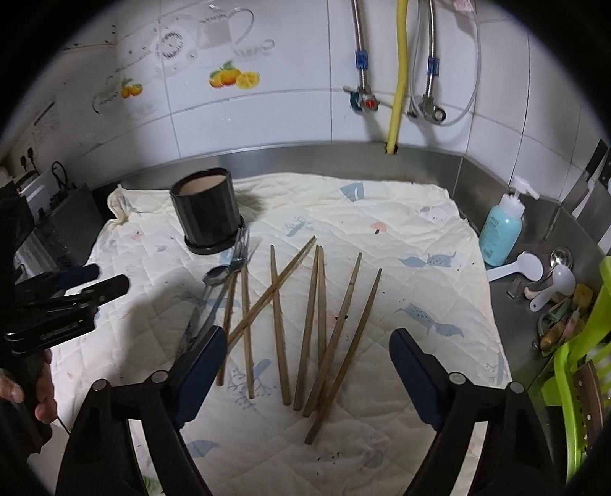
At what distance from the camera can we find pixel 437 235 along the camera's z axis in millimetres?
353

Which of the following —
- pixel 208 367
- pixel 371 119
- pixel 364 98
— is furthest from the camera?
pixel 371 119

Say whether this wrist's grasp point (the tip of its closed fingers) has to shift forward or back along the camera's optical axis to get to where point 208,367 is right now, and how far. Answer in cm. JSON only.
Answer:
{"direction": "back", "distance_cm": 4.6}

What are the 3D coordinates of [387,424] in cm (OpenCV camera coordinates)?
(7.5, 15.1, 17.2)

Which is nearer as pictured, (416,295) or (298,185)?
(416,295)

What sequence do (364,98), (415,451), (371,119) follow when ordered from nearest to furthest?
1. (415,451)
2. (364,98)
3. (371,119)

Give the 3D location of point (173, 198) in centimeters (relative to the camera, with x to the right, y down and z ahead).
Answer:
(-19.8, -9.7, 29.9)

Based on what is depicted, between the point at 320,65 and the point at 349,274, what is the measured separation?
0.384m

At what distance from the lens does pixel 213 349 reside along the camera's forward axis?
3.55 inches

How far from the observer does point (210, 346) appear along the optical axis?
0.088 meters

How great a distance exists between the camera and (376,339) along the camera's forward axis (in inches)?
9.54

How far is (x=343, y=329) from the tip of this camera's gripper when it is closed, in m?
0.136

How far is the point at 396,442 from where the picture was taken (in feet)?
0.514

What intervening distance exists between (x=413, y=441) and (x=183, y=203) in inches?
15.88

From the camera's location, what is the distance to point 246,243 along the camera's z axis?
37.8 cm

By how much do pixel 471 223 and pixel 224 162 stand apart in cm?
54.2

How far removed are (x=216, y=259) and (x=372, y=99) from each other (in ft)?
1.211

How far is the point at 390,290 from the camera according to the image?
29.2 cm

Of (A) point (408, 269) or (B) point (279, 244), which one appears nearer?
(A) point (408, 269)

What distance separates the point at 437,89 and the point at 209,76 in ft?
1.504

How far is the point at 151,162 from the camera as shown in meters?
0.431

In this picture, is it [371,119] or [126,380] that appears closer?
[126,380]

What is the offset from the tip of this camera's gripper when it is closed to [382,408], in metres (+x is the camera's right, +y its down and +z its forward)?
(0.071, 0.103, 0.056)

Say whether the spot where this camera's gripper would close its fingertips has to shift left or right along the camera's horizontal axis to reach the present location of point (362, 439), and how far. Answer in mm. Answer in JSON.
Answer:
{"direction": "right", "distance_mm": 49}

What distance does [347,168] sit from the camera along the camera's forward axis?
1.466ft

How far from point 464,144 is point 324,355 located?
0.547 m

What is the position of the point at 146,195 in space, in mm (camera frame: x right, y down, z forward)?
(-387, -164, 452)
